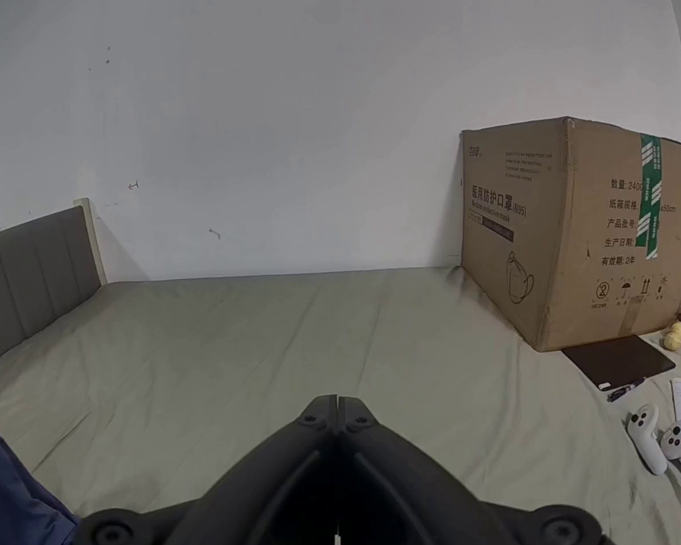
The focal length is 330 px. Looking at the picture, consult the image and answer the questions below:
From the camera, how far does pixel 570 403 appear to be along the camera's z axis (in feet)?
1.510

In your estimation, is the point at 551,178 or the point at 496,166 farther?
the point at 496,166

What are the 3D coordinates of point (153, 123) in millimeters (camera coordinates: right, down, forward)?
(-704, -560, 1013)

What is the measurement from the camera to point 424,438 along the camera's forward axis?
1.471ft

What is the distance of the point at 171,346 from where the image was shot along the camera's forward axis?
0.719m

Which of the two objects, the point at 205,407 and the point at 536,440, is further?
the point at 205,407

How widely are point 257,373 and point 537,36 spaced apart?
143.9cm

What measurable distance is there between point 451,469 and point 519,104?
1173 millimetres

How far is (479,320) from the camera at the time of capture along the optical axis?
77.9 cm

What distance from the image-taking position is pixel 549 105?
0.963 metres

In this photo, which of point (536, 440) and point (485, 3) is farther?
point (485, 3)

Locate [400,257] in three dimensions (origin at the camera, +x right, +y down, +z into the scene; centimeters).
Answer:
(22.2, -5.5, 118.7)

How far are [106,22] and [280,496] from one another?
163.4 cm

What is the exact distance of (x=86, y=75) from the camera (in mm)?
918

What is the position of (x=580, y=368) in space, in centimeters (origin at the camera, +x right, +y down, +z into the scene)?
(50.1, 20.2, 54.4)

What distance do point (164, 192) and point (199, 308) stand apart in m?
0.515

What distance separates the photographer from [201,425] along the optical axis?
481 mm

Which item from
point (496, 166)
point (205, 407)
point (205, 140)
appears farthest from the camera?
point (205, 140)

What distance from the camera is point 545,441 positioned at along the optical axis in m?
0.397

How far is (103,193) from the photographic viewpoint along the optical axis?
1.099m

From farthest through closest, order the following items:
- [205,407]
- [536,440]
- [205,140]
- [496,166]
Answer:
[205,140] > [496,166] > [205,407] > [536,440]

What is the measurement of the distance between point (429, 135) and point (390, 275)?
1.658 ft

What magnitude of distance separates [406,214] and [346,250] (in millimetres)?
253
